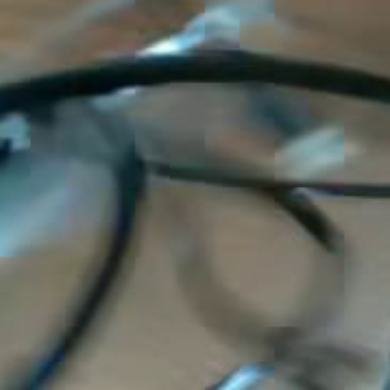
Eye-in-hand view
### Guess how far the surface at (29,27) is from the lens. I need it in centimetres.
Approx. 45.3 cm

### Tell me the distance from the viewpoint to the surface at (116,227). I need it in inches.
Approx. 15.3 in

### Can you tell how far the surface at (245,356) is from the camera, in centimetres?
Approx. 31.8 cm

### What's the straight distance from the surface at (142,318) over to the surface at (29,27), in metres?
Approx. 0.208 m

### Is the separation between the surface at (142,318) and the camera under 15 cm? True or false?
False

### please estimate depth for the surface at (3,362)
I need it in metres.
Approx. 0.513 m

